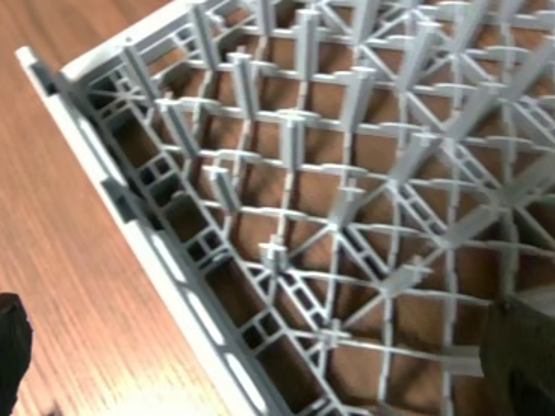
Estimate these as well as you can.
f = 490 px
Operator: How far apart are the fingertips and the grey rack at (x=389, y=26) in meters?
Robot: approx 0.340 metres
